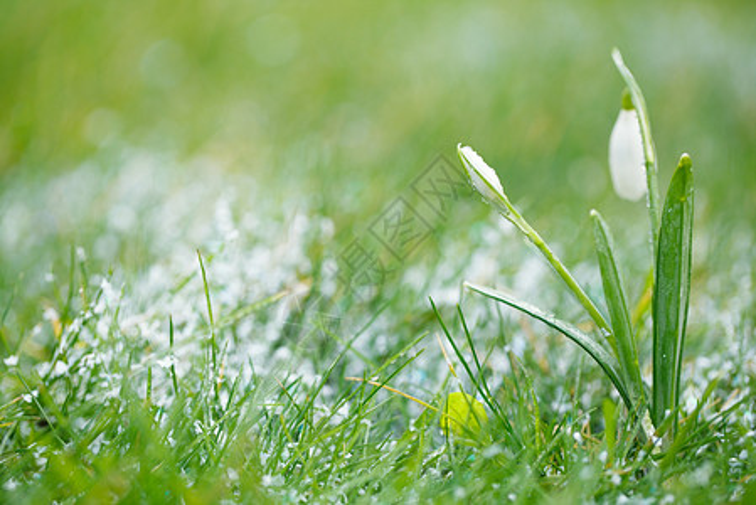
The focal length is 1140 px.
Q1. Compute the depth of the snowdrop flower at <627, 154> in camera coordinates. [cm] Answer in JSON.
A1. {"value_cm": 29.4}

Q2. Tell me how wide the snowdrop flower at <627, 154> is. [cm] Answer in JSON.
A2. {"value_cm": 0.8}

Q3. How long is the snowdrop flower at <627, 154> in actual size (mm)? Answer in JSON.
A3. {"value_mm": 27}

